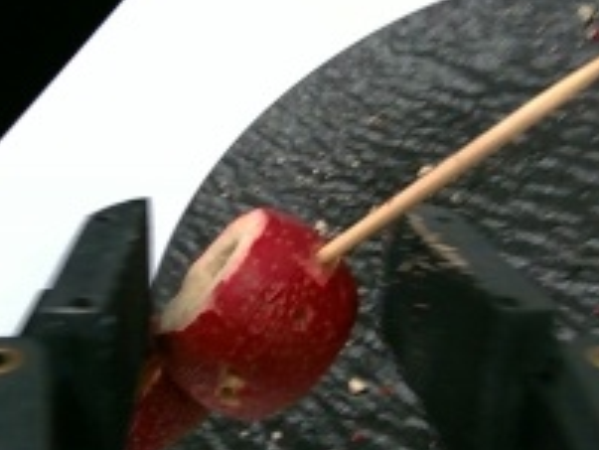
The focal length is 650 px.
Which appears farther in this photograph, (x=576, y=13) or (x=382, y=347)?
(x=576, y=13)

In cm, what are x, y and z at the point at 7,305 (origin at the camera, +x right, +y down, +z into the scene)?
(-15.1, 4.2, 32.0)

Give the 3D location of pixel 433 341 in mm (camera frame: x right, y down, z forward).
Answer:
(17, 15, 88)

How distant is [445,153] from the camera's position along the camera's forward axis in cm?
21.4

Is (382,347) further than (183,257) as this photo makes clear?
No

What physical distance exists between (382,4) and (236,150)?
0.117 m

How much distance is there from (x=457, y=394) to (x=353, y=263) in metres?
0.124

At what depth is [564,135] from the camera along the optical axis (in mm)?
194

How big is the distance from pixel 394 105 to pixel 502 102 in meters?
0.038

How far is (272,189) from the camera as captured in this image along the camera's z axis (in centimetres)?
24.0

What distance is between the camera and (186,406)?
0.099 meters

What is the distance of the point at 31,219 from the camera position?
370mm

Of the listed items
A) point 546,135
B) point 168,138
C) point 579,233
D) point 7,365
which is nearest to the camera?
point 7,365

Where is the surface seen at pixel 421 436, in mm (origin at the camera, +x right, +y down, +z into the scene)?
(28, 50, 158)

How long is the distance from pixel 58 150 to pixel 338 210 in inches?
10.27

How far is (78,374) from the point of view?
7.1 centimetres

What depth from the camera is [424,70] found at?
0.776ft

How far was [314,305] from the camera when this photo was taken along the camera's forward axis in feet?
0.296

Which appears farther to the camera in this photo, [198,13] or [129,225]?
[198,13]

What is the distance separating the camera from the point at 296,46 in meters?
0.334

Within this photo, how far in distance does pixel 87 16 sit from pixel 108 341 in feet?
3.931

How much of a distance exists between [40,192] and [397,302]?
341mm

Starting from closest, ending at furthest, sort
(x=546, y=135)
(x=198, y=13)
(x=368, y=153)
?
(x=546, y=135) → (x=368, y=153) → (x=198, y=13)
